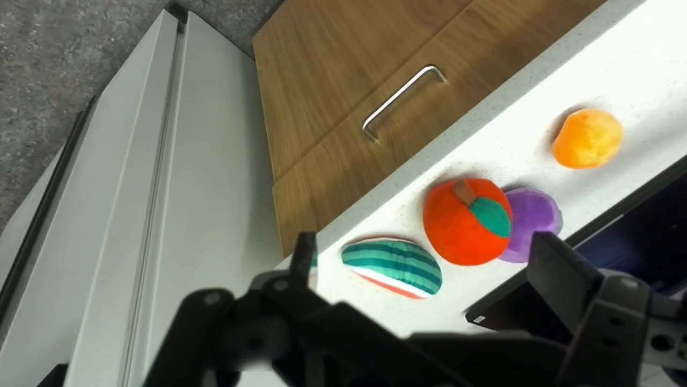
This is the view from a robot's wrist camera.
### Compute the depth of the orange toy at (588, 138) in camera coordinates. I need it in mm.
333 mm.

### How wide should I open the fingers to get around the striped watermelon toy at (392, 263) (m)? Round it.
The striped watermelon toy at (392, 263): about 0.05 m.

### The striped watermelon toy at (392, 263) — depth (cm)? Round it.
I'd estimate 38 cm.

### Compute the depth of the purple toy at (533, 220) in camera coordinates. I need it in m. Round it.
Estimated at 0.37 m.

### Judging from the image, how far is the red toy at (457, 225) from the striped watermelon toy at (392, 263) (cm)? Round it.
Around 8 cm.

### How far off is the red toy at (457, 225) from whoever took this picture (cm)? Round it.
About 34 cm from the camera.

